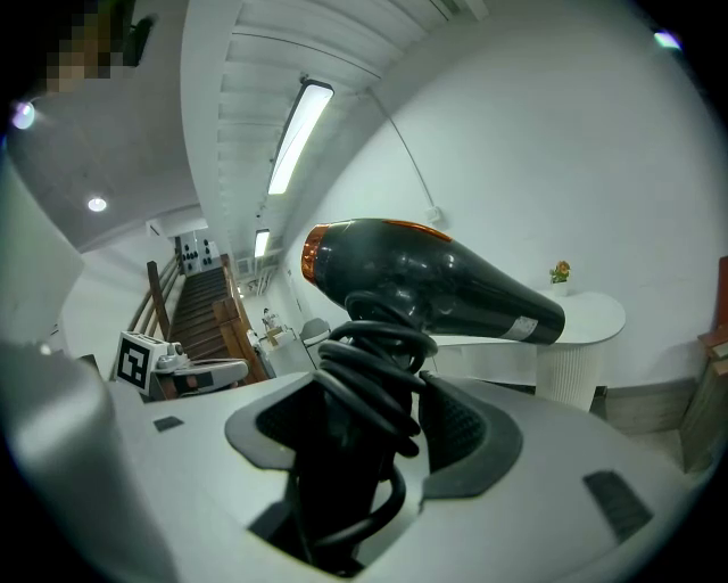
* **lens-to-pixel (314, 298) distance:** 3.06 m
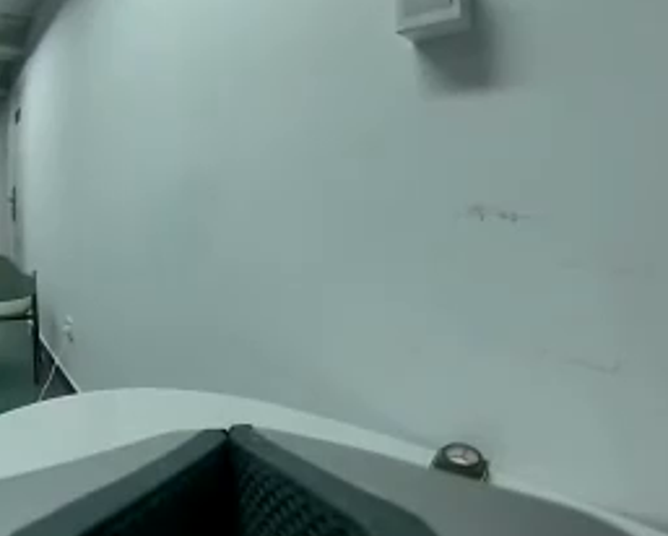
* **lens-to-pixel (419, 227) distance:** 0.52 m
